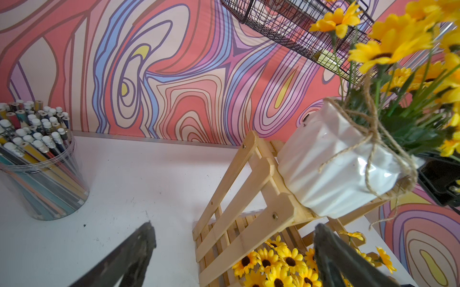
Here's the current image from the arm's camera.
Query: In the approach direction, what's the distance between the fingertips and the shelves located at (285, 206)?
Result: approx. 1.4 inches
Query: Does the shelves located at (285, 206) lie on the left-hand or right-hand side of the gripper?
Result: right
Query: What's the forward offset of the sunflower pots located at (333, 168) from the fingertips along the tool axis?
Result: approx. 1.7 inches
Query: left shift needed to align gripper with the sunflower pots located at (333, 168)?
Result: no
